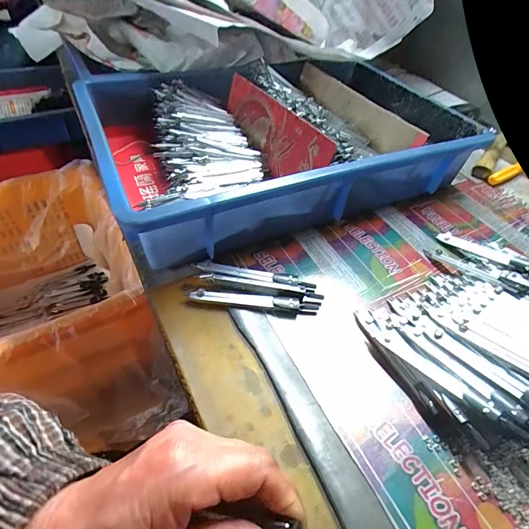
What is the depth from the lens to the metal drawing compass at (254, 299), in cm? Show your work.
Edge pixels: (187, 295), (320, 305)
Actual size across the view ≈ 11.8 cm
Size in the image = √((320 − 187)² + (305 − 295)²) = 133 px
Focal length ≈ 340 px
Depth = focal length × actual size ÷ size in the image = 340 × 11.8 ÷ 133 = 30.2 cm
